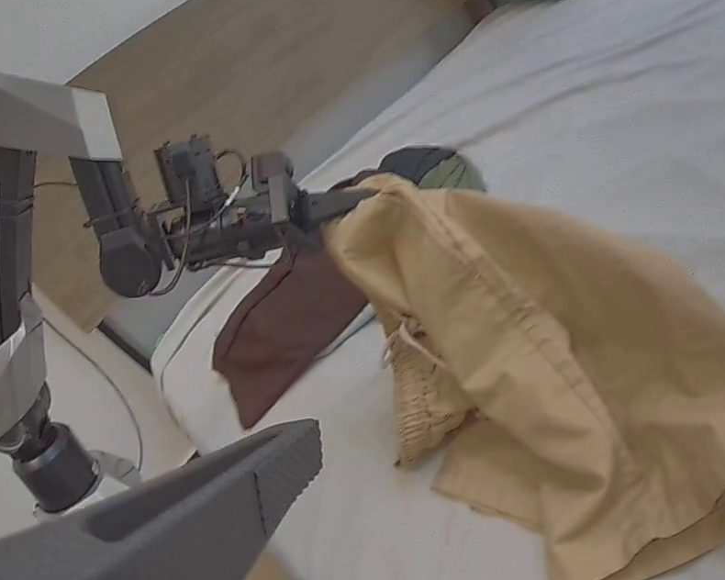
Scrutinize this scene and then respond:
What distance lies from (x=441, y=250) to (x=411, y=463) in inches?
8.27

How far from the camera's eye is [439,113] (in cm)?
98.0

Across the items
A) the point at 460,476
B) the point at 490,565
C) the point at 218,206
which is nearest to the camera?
the point at 490,565

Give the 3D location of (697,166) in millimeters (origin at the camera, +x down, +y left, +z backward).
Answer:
(-136, -388, -453)

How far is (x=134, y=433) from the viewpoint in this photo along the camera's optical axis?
34.05 inches

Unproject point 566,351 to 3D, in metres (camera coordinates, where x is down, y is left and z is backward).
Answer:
(0.054, -0.158, -0.361)

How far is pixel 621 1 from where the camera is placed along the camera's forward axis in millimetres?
911

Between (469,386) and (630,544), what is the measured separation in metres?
0.176

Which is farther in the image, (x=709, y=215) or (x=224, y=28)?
(x=224, y=28)

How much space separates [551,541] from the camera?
0.315 m

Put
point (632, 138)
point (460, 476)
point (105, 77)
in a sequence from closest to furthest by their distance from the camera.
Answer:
point (460, 476), point (632, 138), point (105, 77)

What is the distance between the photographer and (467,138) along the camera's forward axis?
825 mm

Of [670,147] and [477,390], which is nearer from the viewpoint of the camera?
[477,390]

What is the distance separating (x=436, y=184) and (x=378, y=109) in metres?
0.650

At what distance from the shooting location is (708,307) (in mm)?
266

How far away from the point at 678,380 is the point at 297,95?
1088 millimetres

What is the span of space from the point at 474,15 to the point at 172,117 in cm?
97.9

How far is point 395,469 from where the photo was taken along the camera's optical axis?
48.0 centimetres

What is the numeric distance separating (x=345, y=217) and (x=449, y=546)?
307 millimetres

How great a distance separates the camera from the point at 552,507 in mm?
333

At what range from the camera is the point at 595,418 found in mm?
326

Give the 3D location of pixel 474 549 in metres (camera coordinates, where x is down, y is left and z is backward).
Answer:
(0.216, -0.077, -0.377)

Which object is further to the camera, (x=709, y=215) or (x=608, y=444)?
(x=709, y=215)
